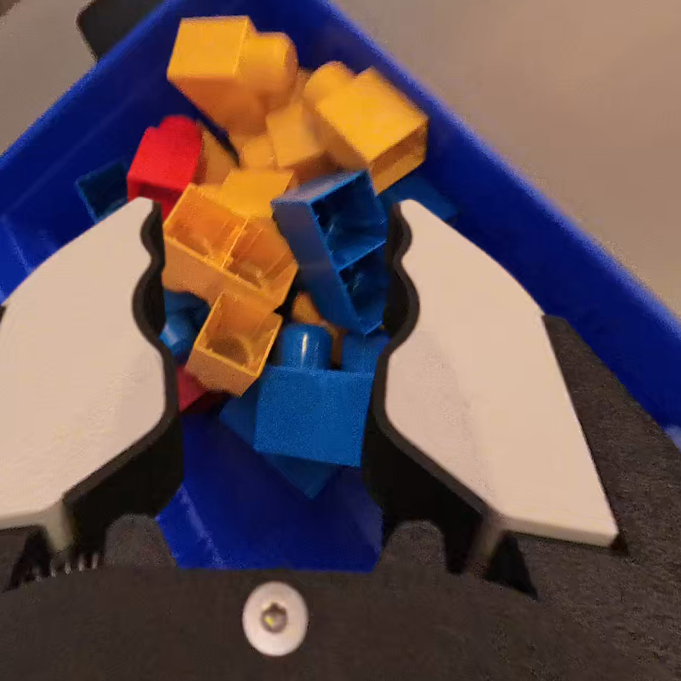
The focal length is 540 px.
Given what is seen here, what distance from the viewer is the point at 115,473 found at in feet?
0.221

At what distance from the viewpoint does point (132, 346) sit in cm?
8.2

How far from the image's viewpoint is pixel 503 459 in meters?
0.075

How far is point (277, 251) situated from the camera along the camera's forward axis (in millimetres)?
258

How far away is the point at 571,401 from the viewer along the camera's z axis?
0.083 m

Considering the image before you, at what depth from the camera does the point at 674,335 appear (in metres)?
0.184

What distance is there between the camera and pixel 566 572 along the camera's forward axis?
0.066 meters

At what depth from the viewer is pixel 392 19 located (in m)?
0.315
